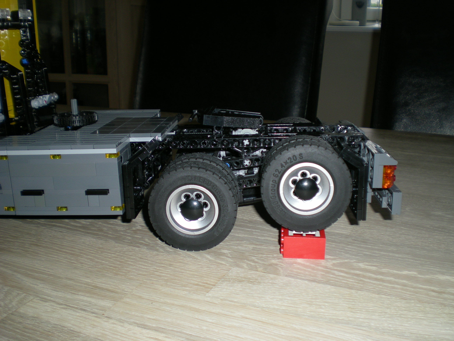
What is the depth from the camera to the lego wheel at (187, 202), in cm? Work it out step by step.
Edge pixels: (193, 153), (193, 250)
Physical size parallel to the image plane ~ 7.0 cm
Apparent size = 250 - 153 = 97 px
Focal length ~ 500 px
Distance from the camera = focal length * physical size / apparent size = 500 * 7.0 / 97 = 36.1 cm
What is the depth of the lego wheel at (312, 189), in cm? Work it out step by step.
Edge pixels: (306, 135), (306, 232)
Physical size parallel to the image plane ~ 7.1 cm
Apparent size = 232 - 135 = 97 px
Distance from the camera = focal length * physical size / apparent size = 500 * 7.1 / 97 = 36.6 cm
